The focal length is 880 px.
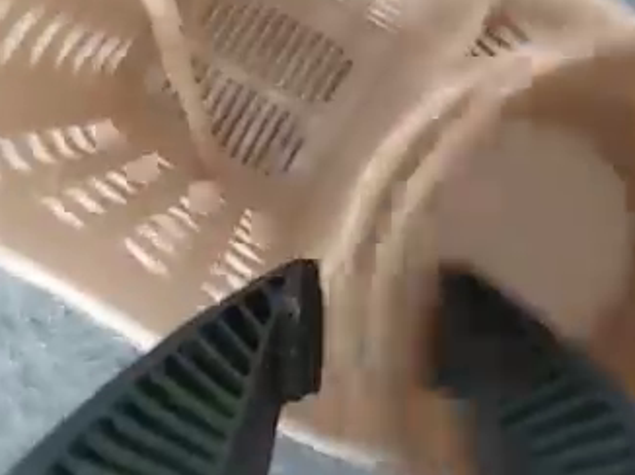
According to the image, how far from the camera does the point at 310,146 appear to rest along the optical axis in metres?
0.28

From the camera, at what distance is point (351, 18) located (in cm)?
27.3

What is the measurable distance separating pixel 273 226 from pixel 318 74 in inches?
1.97

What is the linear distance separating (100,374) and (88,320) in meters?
0.02

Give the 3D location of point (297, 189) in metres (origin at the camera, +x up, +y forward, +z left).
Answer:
(0.015, 0.282, 0.007)

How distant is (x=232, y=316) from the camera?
12.3cm

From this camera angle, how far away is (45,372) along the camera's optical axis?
292 mm

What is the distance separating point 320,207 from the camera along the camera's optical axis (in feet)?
0.92

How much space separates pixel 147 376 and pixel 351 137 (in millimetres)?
180

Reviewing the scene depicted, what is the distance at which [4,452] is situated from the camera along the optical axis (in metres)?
0.30

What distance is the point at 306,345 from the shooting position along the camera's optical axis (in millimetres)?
130

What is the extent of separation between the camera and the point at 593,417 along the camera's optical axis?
0.10 m

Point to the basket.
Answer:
[6, 74]

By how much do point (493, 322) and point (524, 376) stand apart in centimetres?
1.3

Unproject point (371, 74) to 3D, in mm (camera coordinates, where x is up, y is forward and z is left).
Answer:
(52, 277, -17)
